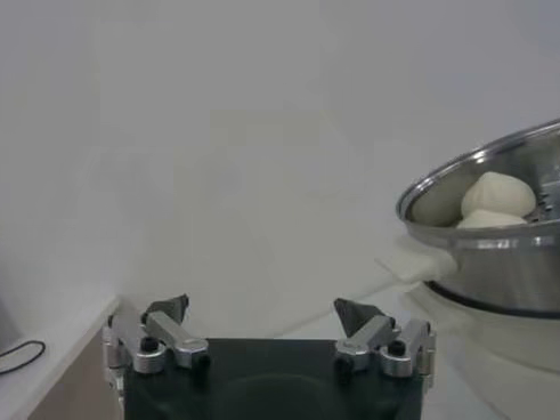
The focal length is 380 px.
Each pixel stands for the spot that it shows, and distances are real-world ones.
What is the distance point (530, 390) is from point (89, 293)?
2.300 feet

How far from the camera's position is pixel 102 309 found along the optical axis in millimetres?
649

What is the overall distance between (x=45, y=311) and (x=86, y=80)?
1.506 ft

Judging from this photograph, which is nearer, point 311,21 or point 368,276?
point 311,21

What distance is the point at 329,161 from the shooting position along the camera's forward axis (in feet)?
2.294

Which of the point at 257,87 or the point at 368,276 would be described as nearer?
the point at 257,87

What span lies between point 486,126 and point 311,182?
0.325m

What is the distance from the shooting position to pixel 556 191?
458 millimetres

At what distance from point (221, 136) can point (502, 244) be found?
1.658 ft

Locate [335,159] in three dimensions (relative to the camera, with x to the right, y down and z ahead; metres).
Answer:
(0.100, -0.092, 0.699)

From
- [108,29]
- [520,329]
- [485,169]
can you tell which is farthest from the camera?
[108,29]

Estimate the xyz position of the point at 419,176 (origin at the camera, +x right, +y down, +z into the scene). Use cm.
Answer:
(25.2, -6.1, 71.2)

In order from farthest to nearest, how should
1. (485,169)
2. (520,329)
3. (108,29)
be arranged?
1. (108,29)
2. (485,169)
3. (520,329)

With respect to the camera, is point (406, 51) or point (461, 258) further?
point (406, 51)

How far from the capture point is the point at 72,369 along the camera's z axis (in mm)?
732

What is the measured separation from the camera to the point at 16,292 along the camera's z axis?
2.313ft

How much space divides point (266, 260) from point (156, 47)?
0.437m

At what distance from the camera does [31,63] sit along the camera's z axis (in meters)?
0.651

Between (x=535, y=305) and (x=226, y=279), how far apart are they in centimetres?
52.2

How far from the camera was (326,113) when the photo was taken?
0.687 meters

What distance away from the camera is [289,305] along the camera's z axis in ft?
2.390

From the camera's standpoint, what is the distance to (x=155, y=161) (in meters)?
0.685

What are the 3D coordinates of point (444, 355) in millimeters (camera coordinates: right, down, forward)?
(208, 186, 495)
